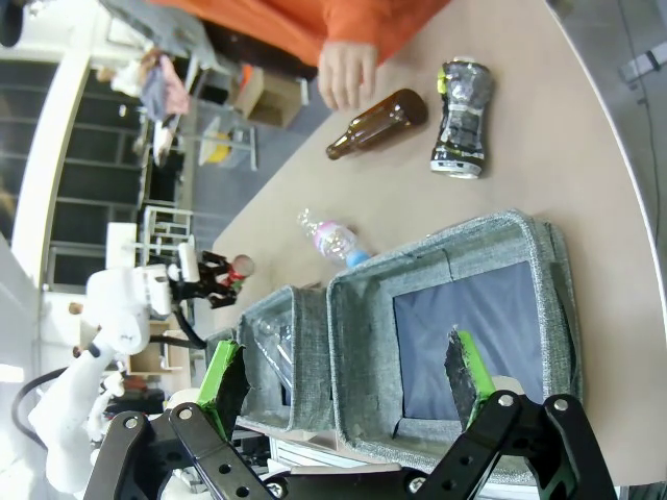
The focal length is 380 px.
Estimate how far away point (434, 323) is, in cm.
43.5
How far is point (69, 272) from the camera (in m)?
4.424
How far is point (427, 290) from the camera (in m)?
0.445
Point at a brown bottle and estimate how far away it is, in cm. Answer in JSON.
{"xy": [375, 119], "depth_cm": 48.6}
